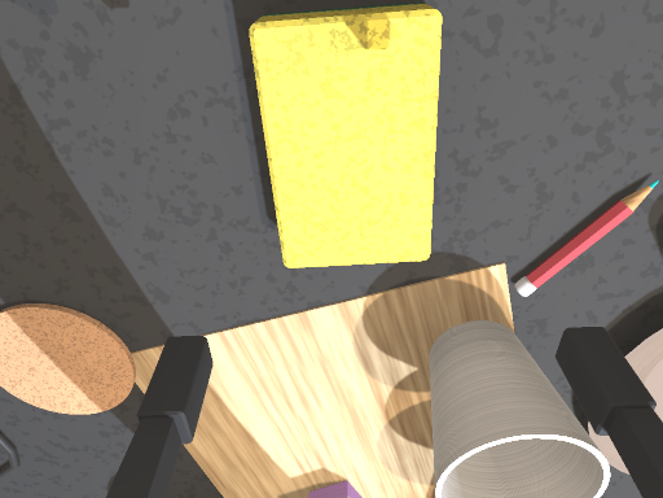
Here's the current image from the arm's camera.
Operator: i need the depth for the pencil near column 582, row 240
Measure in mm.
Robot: 245 mm or so.
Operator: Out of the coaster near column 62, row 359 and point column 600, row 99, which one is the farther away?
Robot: The coaster near column 62, row 359 is deeper.
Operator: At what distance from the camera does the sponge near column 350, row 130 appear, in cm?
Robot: Depth: 19.1 cm.
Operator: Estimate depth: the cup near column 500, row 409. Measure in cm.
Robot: Roughly 21.8 cm from the viewpoint.
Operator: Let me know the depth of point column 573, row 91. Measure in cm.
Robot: The camera is 21.2 cm from point column 573, row 91.
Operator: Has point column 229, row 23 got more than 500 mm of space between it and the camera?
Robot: no
